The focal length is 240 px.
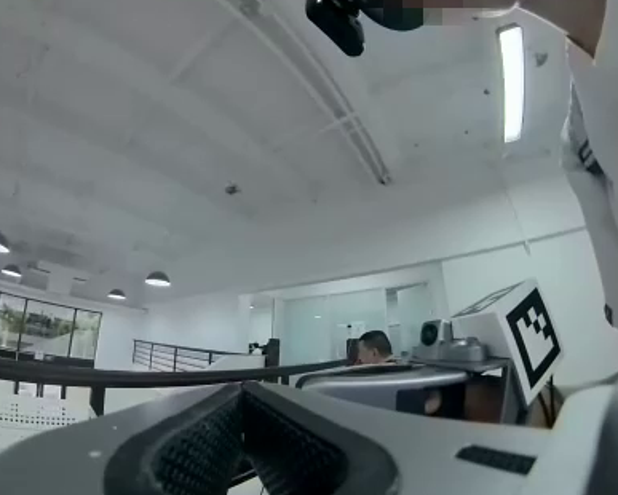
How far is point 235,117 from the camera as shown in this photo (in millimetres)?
2533

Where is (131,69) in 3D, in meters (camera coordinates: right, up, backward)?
(-1.595, 1.842, -1.654)

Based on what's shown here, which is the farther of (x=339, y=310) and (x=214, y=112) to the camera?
(x=339, y=310)

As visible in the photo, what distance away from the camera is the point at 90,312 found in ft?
15.771

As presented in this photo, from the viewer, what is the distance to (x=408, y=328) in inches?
181.33

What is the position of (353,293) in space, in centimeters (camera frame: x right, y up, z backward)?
(93.5, -92.4, -507.8)

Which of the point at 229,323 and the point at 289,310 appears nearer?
the point at 229,323

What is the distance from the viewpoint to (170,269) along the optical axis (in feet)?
18.502

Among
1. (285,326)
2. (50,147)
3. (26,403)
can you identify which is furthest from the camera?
(285,326)

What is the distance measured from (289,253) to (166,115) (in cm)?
270.3

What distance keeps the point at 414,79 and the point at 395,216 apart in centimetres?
169.2

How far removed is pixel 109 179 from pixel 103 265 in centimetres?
367.1

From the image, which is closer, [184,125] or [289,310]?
[184,125]

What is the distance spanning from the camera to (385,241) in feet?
10.936

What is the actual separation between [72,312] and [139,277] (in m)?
2.330

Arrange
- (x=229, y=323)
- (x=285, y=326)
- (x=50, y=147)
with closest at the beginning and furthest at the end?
(x=50, y=147) < (x=229, y=323) < (x=285, y=326)

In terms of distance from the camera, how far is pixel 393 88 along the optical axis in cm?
224.6

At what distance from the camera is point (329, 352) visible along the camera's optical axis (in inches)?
194.01

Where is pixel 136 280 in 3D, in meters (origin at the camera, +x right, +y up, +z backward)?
(-4.979, -0.953, -5.800)

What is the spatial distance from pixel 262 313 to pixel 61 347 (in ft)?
19.874

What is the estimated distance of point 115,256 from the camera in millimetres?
4942

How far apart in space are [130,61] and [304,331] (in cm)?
548.0

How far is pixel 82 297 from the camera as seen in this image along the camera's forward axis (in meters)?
4.579
